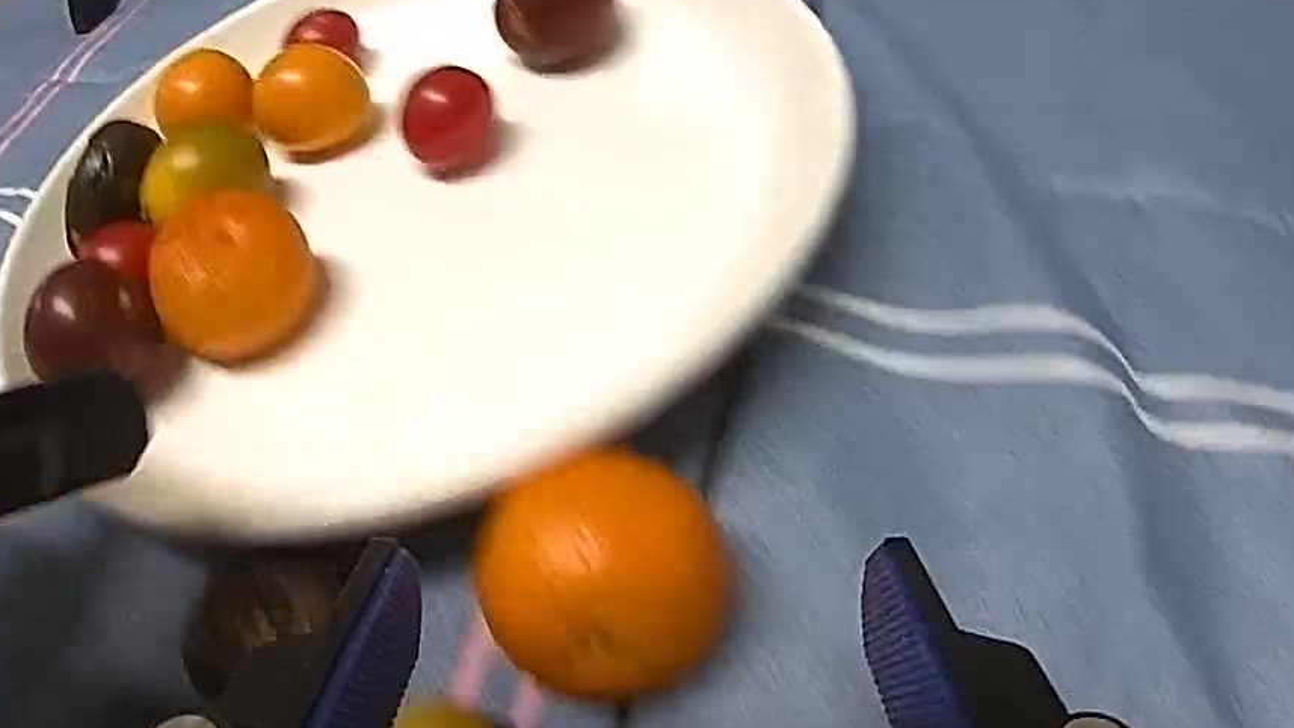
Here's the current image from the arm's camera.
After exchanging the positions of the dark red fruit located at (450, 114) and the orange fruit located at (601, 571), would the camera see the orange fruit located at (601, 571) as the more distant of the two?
yes
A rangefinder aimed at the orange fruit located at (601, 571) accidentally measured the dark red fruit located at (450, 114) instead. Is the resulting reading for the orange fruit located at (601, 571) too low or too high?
too high
